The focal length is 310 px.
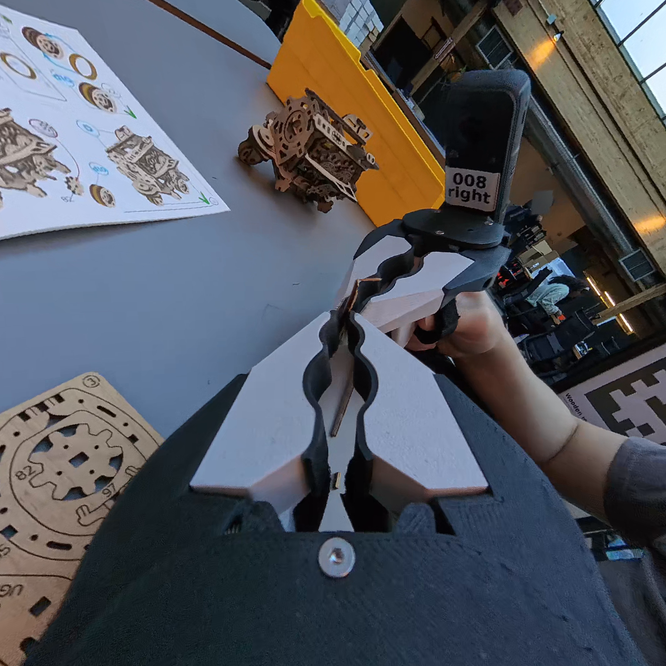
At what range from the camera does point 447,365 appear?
0.32m

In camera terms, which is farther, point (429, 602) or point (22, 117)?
point (22, 117)

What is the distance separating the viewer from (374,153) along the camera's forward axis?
1.340ft

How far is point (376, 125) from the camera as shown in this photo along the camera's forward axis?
0.39 meters

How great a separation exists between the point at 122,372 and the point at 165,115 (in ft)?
0.69

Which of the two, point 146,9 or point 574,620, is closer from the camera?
point 574,620

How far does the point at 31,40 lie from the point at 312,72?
1.015 ft

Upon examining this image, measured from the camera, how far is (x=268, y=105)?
397 mm

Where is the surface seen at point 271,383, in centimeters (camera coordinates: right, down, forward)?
(-1.8, 1.5, 9.3)

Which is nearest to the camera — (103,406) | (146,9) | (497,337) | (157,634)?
(157,634)

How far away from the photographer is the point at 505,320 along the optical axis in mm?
4054

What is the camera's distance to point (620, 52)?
482.4 cm

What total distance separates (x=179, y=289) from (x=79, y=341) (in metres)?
0.05

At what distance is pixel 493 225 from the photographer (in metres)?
0.22

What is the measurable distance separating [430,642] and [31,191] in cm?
19.5

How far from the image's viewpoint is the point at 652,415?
53.3cm

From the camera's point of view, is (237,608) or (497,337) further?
(497,337)

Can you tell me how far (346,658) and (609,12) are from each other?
26.154 ft

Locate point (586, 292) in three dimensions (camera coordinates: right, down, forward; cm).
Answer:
(307.2, -48.6, 359.9)

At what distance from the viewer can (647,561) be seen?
24.7 centimetres

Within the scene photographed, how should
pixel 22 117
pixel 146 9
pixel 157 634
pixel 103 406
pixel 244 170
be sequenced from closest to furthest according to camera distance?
pixel 157 634 < pixel 103 406 < pixel 22 117 < pixel 244 170 < pixel 146 9

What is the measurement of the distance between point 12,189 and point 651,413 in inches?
33.32

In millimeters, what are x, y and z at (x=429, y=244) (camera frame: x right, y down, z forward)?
(68, -62, 215)
